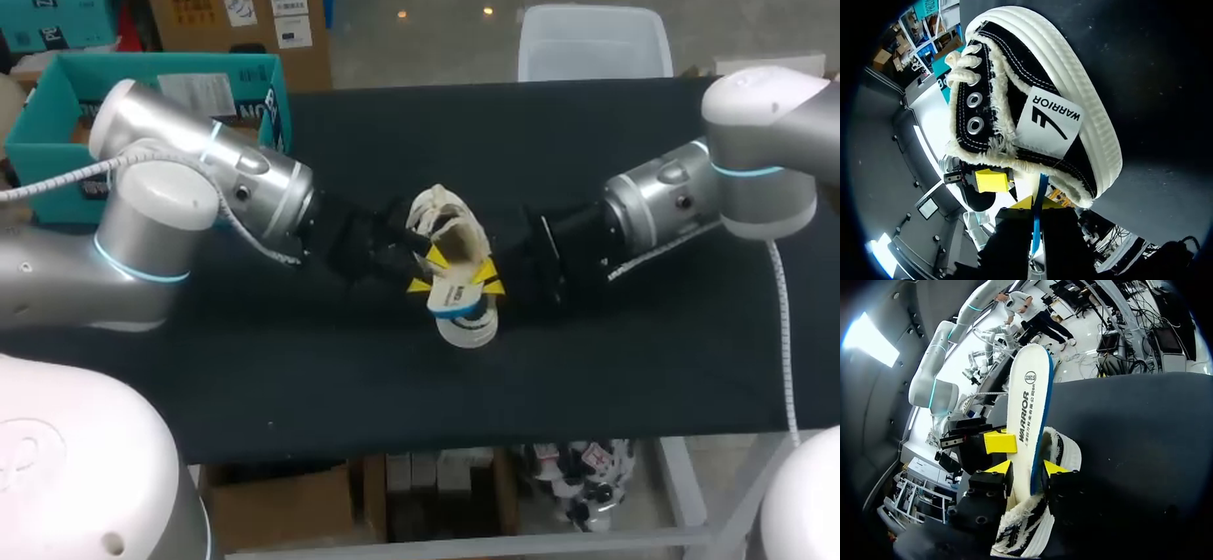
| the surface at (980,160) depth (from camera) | 7.0 centimeters |
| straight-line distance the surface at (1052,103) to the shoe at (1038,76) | 2.4 centimeters |
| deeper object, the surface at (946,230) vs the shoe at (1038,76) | the surface at (946,230) |
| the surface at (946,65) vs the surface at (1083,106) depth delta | 17.6 centimeters |
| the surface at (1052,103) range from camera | 6.7 centimeters |
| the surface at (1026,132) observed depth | 7.2 centimeters |
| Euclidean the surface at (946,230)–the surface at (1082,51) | 352.5 centimeters |
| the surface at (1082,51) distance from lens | 6.1 centimeters |
